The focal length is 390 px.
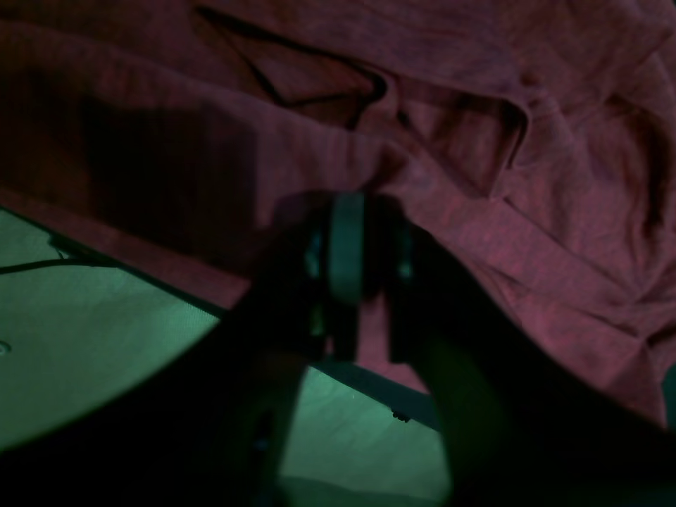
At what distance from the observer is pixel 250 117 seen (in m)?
0.111

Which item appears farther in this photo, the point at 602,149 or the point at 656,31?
the point at 602,149

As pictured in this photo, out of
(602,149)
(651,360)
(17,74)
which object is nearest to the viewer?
(17,74)

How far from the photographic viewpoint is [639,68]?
13.9 centimetres

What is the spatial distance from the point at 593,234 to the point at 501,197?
61 millimetres

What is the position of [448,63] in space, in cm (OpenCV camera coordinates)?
(3.8, -6.5, 13.0)

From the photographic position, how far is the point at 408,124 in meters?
0.144

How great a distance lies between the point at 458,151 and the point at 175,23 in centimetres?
10.4

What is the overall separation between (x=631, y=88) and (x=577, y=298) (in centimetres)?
10.4

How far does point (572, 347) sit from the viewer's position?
211mm

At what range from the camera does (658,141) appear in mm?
155

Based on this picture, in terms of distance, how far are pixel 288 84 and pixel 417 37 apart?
0.048 meters

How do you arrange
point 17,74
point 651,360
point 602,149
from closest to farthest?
point 17,74
point 602,149
point 651,360

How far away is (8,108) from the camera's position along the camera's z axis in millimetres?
112

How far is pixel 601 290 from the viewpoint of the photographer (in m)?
0.197

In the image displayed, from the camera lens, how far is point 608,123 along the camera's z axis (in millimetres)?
157

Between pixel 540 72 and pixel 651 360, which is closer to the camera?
pixel 540 72

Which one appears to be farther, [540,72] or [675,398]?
[675,398]

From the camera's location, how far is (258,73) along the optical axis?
0.121m

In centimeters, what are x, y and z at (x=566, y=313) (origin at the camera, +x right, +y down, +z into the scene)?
(12.4, 3.2, 20.0)

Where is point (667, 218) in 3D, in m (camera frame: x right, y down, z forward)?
(0.160, -0.017, 0.176)

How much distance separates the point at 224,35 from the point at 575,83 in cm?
12.2

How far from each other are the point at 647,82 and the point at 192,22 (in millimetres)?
166
